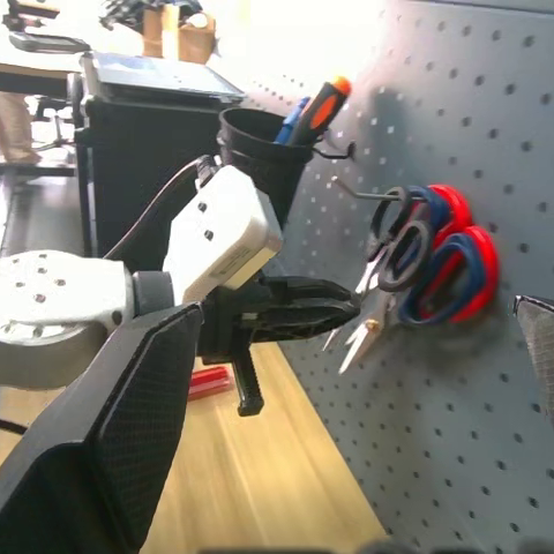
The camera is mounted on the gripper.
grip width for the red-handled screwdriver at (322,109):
22 millimetres
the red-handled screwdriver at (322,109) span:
63 millimetres
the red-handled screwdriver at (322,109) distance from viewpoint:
357 millimetres
